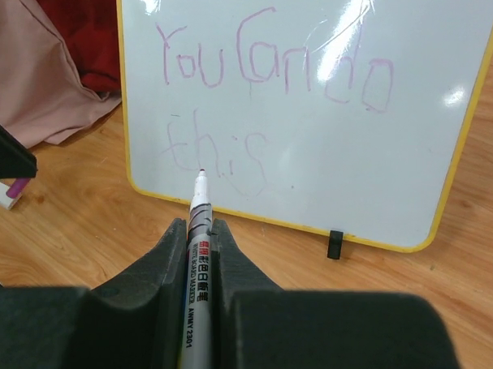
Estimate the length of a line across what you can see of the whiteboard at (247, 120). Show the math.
Actual size ~ 34.4 cm
Opposite edges: (125, 120), (469, 120)
Size in pixels = 469 - 125 = 344 px
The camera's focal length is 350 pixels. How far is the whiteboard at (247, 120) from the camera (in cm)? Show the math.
Distance from the camera = focal length * actual size / size in pixels = 350 * 34.4 / 344 = 35.0 cm
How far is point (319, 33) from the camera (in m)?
0.31
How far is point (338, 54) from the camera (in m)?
0.31
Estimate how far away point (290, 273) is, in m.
0.38
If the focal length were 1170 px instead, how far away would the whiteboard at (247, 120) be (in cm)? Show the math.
Distance from the camera = focal length * actual size / size in pixels = 1170 * 34.4 / 344 = 117.0 cm
